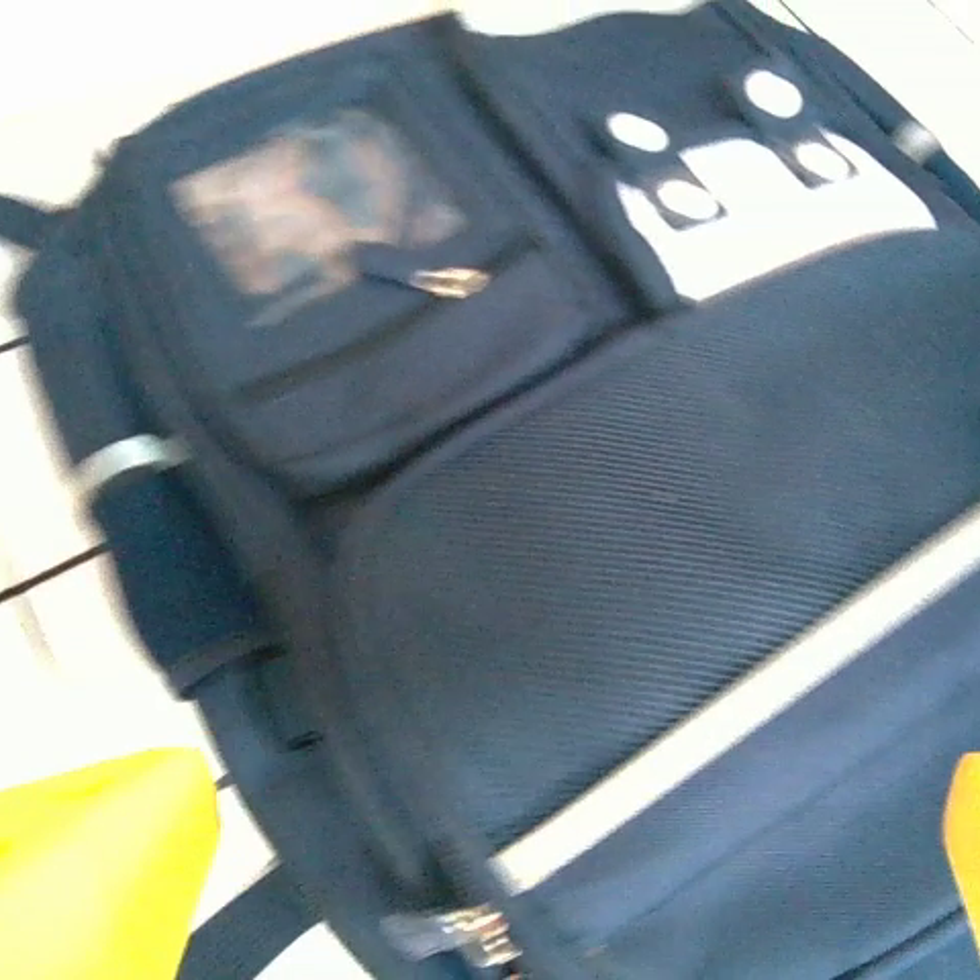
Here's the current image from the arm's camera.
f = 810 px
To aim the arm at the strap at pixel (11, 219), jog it 246mm left and 25mm up.
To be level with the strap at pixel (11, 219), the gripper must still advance 293mm.
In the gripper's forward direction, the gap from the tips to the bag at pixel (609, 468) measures 126mm.
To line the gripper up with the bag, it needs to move 8mm right.
